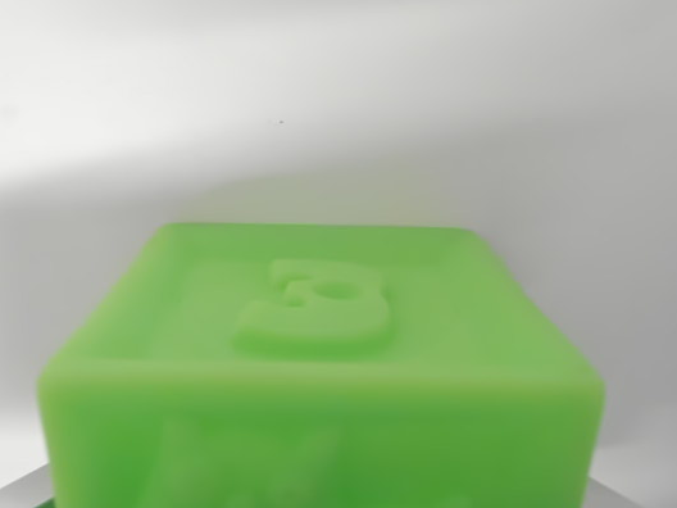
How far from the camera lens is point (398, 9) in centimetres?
10.2

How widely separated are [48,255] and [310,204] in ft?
0.15

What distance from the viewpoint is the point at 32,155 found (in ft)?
0.36

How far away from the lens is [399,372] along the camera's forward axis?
0.233 feet

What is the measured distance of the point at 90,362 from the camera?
0.07 m

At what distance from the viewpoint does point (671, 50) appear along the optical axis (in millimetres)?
104

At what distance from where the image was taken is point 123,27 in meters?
0.10

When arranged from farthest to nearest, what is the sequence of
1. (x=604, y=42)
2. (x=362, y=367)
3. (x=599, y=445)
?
(x=599, y=445)
(x=604, y=42)
(x=362, y=367)

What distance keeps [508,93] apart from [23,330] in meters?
0.09

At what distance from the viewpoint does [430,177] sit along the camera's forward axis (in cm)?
11.0

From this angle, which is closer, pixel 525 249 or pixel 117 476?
pixel 117 476

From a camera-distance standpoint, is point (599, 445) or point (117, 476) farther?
point (599, 445)

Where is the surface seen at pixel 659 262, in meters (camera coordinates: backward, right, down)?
(-0.114, 0.056, 0.001)

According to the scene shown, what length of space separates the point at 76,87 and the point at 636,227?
96mm

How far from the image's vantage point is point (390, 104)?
0.349 feet

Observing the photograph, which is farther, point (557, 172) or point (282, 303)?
point (557, 172)

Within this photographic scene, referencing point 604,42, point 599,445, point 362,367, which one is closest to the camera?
point 362,367

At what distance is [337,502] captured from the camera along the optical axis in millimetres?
74

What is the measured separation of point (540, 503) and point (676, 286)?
0.06 m

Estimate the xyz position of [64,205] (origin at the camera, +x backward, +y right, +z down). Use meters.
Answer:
(-0.111, -0.047, -0.008)

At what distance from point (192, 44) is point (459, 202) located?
5.1cm

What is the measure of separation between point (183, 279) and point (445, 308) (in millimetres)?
37

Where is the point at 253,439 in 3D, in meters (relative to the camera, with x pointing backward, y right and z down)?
(-0.071, -0.009, 0.020)
